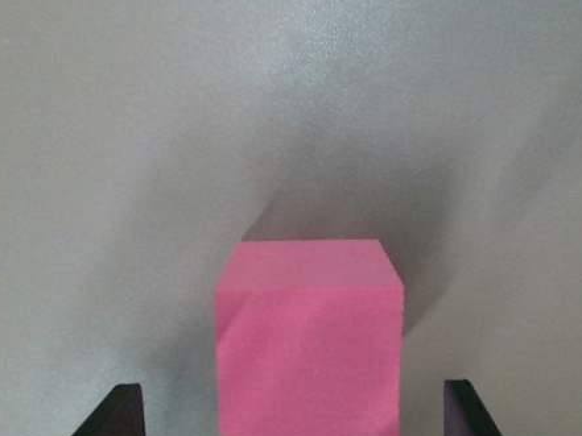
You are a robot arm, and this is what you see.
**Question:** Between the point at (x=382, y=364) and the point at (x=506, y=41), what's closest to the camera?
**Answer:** the point at (x=382, y=364)

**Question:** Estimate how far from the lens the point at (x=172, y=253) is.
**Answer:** 0.217 m

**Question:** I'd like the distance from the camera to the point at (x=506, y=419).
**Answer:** 0.225 m

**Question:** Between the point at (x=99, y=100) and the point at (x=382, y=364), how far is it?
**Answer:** 0.147 m

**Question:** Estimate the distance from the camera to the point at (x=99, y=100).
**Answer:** 0.206 m

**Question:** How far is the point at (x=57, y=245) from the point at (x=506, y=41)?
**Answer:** 0.200 m

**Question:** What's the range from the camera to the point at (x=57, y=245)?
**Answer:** 0.218 m

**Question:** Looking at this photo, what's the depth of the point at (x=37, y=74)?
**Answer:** 0.205 m

